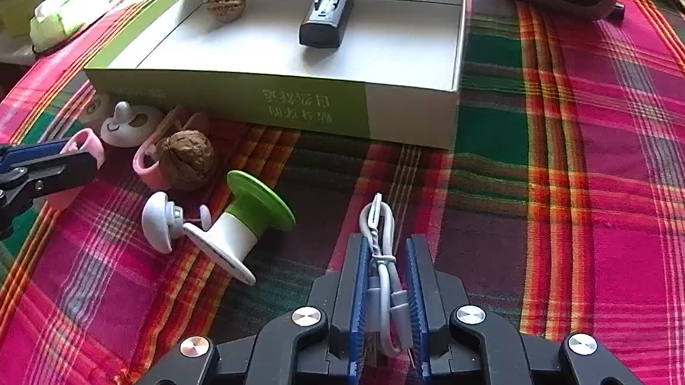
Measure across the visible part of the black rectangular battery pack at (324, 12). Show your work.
True size ≈ 2.6 cm
Opposite edges: (309, 8), (347, 20)
Size in pixels = √((347 - 309)² + (20 - 8)²) = 40 px
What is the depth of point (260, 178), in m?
0.165
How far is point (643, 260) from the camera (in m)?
0.125
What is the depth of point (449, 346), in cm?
7.3
